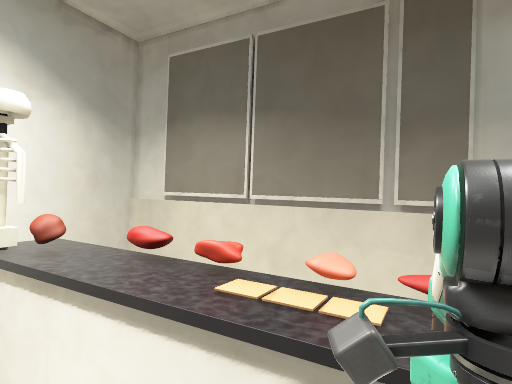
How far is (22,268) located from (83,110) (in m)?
2.602

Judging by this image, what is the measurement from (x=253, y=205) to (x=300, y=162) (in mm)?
663

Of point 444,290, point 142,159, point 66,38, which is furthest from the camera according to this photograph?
point 142,159

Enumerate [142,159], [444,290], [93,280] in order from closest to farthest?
[444,290]
[93,280]
[142,159]

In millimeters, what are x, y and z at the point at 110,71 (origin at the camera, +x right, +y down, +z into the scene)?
(-1813, -1501, 4000)

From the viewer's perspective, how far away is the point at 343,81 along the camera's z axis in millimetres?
2911

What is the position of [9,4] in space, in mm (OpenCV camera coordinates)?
(-2340, -1780, 3048)

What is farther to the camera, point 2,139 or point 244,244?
point 244,244

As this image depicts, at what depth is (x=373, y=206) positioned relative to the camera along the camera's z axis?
111.04 inches

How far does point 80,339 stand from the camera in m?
1.489

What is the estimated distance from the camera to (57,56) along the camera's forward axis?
3.442 meters

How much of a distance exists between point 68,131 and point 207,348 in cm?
332.8

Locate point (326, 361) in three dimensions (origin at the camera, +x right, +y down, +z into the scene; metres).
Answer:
(0.187, 0.450, 0.853)

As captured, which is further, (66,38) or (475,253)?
(66,38)

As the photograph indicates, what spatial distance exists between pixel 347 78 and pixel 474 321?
9.923 ft

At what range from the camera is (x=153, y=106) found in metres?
4.191

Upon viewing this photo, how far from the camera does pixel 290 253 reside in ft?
10.195

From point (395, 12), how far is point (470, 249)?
10.656 ft

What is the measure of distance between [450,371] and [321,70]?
3129 mm

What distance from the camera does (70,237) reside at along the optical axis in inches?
142.37

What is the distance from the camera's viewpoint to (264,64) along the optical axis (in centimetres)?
331.7

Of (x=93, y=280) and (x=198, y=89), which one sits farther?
(x=198, y=89)

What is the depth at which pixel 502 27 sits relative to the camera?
2.404 meters
